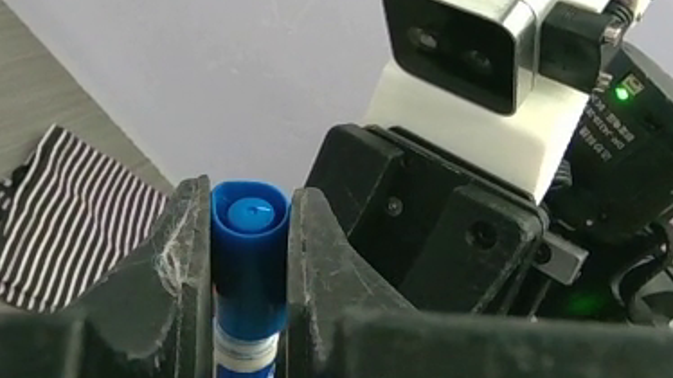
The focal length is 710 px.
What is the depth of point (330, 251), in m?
0.105
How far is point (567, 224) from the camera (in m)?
0.254
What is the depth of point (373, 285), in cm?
9.3
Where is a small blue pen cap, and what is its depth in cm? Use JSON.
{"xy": [249, 211], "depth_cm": 12.7}
